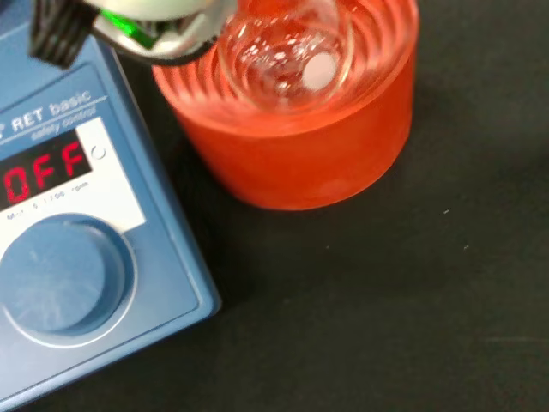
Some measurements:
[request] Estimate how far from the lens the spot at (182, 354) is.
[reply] About 0.181m.
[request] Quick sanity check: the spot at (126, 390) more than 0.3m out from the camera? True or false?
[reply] False.
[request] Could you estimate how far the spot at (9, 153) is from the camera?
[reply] About 0.171m.
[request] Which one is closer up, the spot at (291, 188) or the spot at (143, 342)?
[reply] The spot at (143, 342).
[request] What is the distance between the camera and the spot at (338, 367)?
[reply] About 0.171m.
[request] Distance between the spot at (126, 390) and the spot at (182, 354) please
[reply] About 0.021m.
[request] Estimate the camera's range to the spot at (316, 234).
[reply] About 0.196m.
